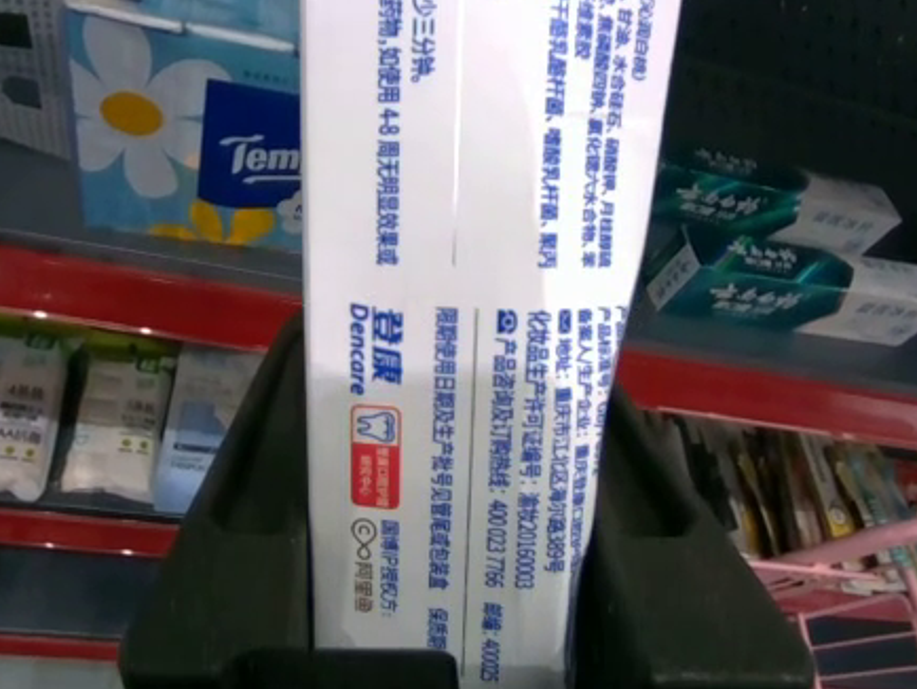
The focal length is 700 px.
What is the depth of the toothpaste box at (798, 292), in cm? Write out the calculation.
Physical size ≈ 5.8 cm
Endpoints: (793, 329), (806, 248)
Size in pixels = √((806 − 793)² + (329 − 248)²) = 82 px
Depth = focal length × physical size ÷ size in pixels = 700 × 5.8 ÷ 82 = 49.5 cm
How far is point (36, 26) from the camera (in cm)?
34.8
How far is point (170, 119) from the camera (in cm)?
34.0
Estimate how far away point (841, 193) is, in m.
0.557
